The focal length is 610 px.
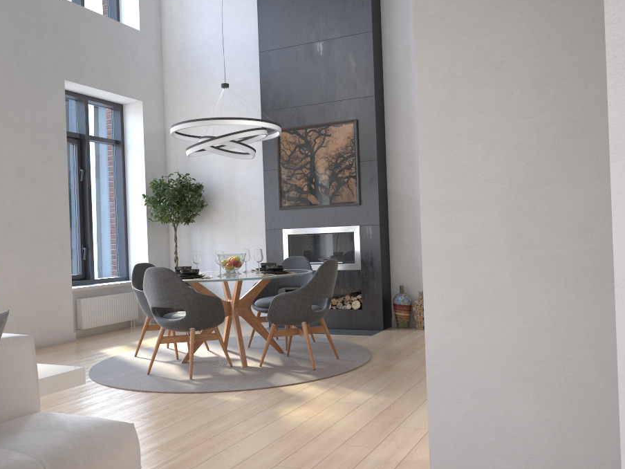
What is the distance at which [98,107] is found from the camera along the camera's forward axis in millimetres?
8197

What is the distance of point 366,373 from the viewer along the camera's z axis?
4.77 metres

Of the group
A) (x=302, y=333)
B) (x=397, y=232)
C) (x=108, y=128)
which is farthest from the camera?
(x=108, y=128)

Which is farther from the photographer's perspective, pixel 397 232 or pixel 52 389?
pixel 397 232

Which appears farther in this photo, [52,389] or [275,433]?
[275,433]

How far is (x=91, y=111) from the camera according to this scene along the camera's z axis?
318 inches

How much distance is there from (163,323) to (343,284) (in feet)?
8.90

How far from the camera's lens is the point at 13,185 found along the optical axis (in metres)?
6.45

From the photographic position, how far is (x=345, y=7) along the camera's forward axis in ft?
23.4

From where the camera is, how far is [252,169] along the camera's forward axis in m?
8.06

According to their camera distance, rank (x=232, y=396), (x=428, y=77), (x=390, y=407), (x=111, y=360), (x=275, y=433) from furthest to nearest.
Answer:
1. (x=111, y=360)
2. (x=232, y=396)
3. (x=390, y=407)
4. (x=275, y=433)
5. (x=428, y=77)

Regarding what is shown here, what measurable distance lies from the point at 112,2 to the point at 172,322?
17.9 feet

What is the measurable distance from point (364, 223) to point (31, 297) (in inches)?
146

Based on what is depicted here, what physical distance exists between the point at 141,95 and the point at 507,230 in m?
7.14

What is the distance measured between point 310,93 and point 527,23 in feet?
17.9

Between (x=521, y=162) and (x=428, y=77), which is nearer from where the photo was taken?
(x=521, y=162)

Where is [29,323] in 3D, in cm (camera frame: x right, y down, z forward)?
(-301, 94, 656)

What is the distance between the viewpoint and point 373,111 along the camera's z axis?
6983 mm

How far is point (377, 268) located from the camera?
698cm

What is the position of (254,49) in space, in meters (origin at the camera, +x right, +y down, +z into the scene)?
(-0.76, -2.42, 8.04)

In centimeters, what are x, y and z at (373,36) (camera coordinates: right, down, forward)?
(70, -226, 701)

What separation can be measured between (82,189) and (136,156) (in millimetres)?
870

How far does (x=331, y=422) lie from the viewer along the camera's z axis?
355 centimetres
